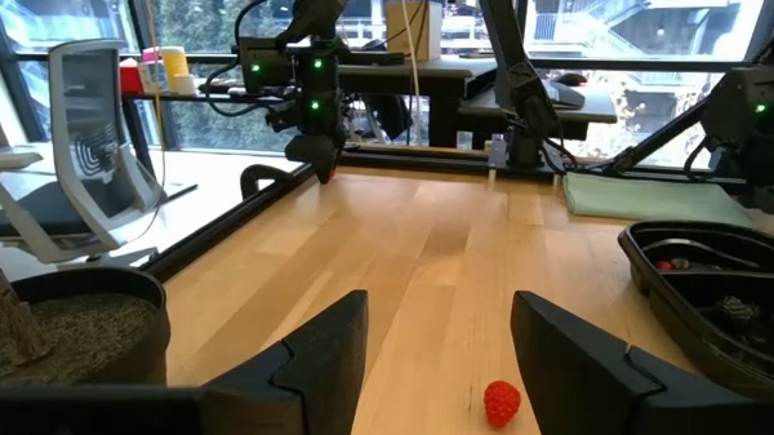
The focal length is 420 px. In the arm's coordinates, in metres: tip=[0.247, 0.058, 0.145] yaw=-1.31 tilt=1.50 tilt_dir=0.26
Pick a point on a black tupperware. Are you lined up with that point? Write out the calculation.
Black tupperware: pixel (752, 354)
Going straight down, the gripper lands: below the picture
Gap right in the picture ≈ 0.224 m
Gap up in the picture ≈ 0.131 m
Picture right, in the arm's axes = (cos(yaw), sin(yaw)) = (cos(-1.31), sin(-1.31)) = (0.258, -0.966)
Picture up, in the arm's axes = (-sin(yaw), cos(yaw)) = (0.966, 0.258)
Move = gap right * picture right + gap up * picture up = 0.224 * (0.258, -0.966) + 0.131 * (0.966, 0.258) = (0.184, -0.183) m
New position = tip + move = (0.247, 0.058) + (0.184, -0.183) = (0.431, -0.125) m
Length of the move = sqrt(0.184^2 + (-0.183)^2) = 0.260 m
Lined up (within 0.02 m)? 0.260 >= 0.02, so no
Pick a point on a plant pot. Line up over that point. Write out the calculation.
Plant pot: pixel (136, 367)
Going straight down, the gripper lands: below the picture
Gap right in the picture ≈ -0.153 m
Gap up in the picture ≈ 0.079 m
Picture right, in the arm's axes = (cos(yaw), sin(yaw)) = (cos(-1.31), sin(-1.31)) = (0.258, -0.966)
Picture up, in the arm's axes = (-sin(yaw), cos(yaw)) = (0.966, 0.258)
Move = gap right * picture right + gap up * picture up = -0.153 * (0.258, -0.966) + 0.079 * (0.966, 0.258) = (0.037, 0.168) m
New position = tip + move = (0.247, 0.058) + (0.037, 0.168) = (0.284, 0.226) m
Length of the move = sqrt(0.037^2 + 0.168^2) = 0.172 m
Lined up before the move (within 0.02 m)? 0.172 >= 0.02, so no
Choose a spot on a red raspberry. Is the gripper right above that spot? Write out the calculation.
Red raspberry: pixel (502, 398)
Going straight down, the gripper lands: below the picture
Gap right in the picture ≈ 0.057 m
Gap up in the picture ≈ 0.121 m
Picture right, in the arm's axes = (cos(yaw), sin(yaw)) = (cos(-1.31), sin(-1.31)) = (0.258, -0.966)
Picture up, in the arm's axes = (-sin(yaw), cos(yaw)) = (0.966, 0.258)
Move = gap right * picture right + gap up * picture up = 0.057 * (0.258, -0.966) + 0.121 * (0.966, 0.258) = (0.132, -0.024) m
New position = tip + move = (0.247, 0.058) + (0.132, -0.024) = (0.379, 0.034) m
Length of the move = sqrt(0.132^2 + (-0.024)^2) = 0.134 m
Lined up (within 0.02 m)? 0.134 >= 0.02, so no
